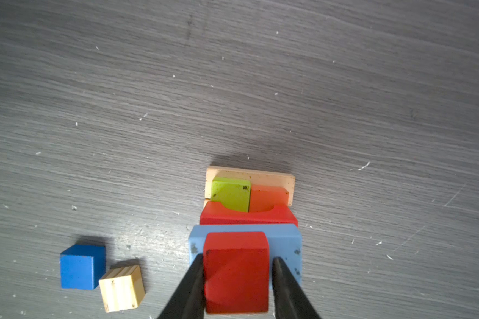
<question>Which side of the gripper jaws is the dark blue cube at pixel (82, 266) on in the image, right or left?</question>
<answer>left</answer>
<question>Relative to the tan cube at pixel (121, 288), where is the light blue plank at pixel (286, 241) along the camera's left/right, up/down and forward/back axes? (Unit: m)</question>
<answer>0.131 m to the right; 0.068 m up; 0.069 m back</answer>
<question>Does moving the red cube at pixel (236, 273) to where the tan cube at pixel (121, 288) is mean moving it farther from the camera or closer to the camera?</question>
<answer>farther</answer>
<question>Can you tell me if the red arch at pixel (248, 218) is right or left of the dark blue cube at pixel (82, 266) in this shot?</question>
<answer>right</answer>
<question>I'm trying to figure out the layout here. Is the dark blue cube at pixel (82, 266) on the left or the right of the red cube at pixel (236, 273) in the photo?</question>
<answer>left</answer>
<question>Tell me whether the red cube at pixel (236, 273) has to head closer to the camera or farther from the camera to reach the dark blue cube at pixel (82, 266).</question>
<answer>farther</answer>
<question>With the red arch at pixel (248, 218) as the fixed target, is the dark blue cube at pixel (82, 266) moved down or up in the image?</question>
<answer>up</answer>
